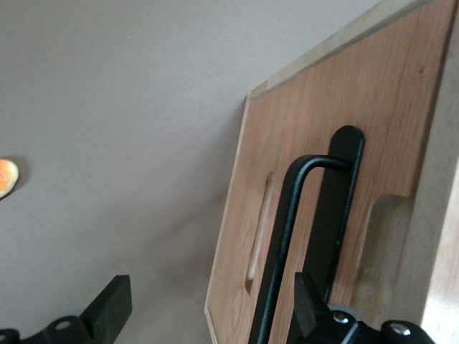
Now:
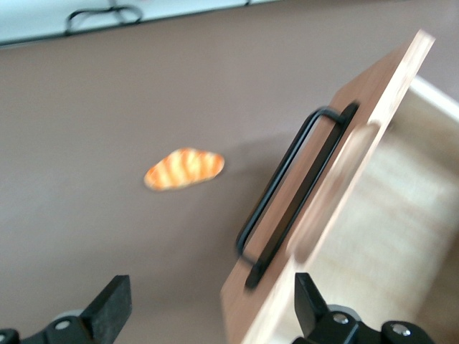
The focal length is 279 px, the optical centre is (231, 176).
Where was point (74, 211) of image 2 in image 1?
out of view
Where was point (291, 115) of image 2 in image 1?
[95, 63]
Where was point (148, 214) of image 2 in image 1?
out of view
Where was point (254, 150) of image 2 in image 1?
[61, 133]
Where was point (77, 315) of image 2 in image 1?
on the gripper
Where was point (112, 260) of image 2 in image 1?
out of view
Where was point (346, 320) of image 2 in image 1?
on the gripper
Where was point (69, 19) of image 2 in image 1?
out of view
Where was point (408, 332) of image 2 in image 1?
on the gripper
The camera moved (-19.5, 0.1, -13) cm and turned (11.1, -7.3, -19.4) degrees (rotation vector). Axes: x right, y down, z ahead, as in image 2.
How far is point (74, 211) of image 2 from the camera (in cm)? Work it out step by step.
Same point in image 1: out of view, so can't triangulate
Depth by eye: about 48.2 cm
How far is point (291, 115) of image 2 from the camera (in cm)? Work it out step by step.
Same point in image 1: (95, 63)
Lens distortion: small
With the camera's turn undone = (95, 63) rotated by (-11.1, 7.3, 19.4) degrees = (175, 96)
Disparity in x = 175 - 291 = -116 px
Pixels from centre = 175 - 231 = -56 px
Depth = (focal length * move right - pixels from centre * move ahead) / disparity = (279 * (-19.5) - (-56) * (-13)) / (-116) = (-5440.5 - 728) / (-116) = -6168.5 / (-116) = 53.2 cm
